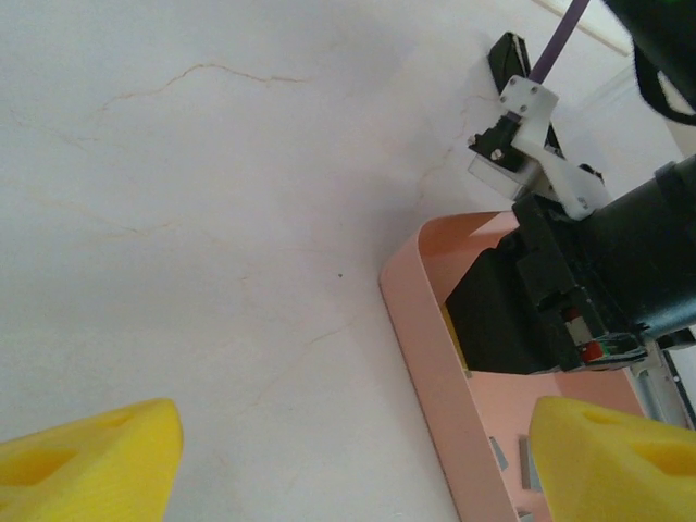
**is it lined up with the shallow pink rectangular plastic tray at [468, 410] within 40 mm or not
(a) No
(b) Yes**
(a) No

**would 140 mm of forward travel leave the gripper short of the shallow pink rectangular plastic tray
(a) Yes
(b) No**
(b) No

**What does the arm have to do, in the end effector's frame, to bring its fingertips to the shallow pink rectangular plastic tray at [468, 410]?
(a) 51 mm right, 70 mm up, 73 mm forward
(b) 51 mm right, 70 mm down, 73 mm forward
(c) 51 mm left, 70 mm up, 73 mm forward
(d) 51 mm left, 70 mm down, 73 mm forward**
(b) 51 mm right, 70 mm down, 73 mm forward

